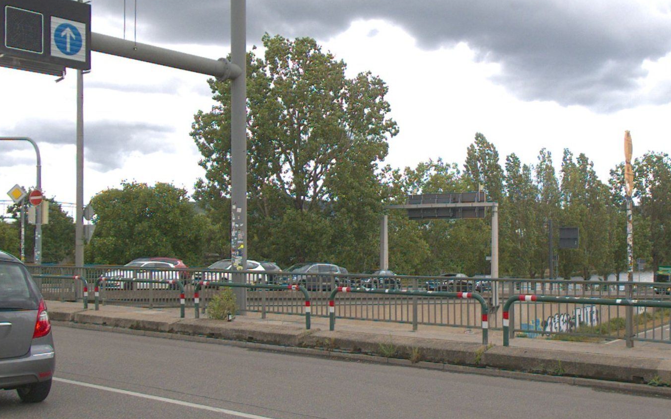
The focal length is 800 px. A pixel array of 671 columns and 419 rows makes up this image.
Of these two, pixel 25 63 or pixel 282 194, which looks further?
pixel 282 194

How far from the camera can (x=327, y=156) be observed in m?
62.6

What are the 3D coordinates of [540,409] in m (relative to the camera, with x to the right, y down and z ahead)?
(2.10, 1.95, 7.99)

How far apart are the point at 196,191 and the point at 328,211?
35.8 ft

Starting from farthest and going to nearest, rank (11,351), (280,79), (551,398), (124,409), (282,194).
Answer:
(280,79), (282,194), (551,398), (124,409), (11,351)

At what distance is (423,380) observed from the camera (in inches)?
398

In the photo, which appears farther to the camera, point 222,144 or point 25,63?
point 222,144

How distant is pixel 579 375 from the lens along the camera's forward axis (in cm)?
980

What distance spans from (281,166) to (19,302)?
198 ft

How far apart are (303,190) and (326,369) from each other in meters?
52.8

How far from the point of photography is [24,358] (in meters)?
7.49

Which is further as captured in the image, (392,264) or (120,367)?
(392,264)

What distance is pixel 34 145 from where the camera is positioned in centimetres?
3222

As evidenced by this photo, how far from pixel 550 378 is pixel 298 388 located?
3.22 metres

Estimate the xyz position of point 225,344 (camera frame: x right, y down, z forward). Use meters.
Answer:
(-1.94, 2.28, 14.21)

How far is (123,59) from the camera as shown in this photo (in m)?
16.9

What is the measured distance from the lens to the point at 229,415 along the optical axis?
7.84 m

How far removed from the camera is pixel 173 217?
52547 mm

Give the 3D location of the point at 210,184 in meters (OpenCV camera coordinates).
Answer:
(-10.86, -2.08, 70.08)

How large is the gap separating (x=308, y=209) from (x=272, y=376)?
5988 cm

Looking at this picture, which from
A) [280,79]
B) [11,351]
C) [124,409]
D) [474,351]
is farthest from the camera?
[280,79]

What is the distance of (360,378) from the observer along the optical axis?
10371mm

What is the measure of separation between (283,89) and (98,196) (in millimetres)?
17360
